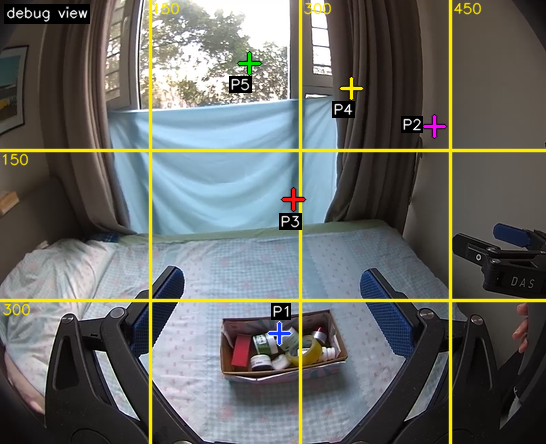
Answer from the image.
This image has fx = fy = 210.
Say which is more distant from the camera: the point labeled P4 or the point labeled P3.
point labeled P3
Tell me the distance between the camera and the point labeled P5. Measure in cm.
90.6
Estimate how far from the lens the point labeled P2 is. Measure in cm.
77.9
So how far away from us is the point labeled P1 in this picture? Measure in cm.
55.5
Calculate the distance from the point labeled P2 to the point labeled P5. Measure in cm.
101.4
